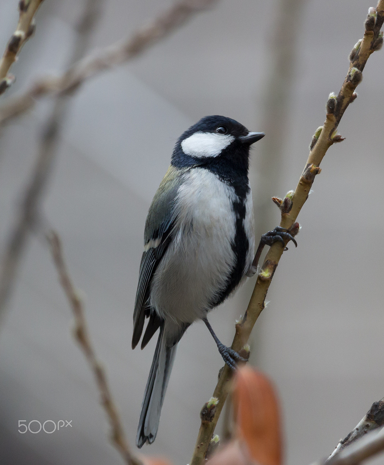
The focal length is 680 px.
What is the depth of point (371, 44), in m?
0.170
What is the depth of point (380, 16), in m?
0.167
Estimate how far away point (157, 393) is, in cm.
24.5
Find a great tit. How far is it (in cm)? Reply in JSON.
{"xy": [194, 248], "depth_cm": 24.6}
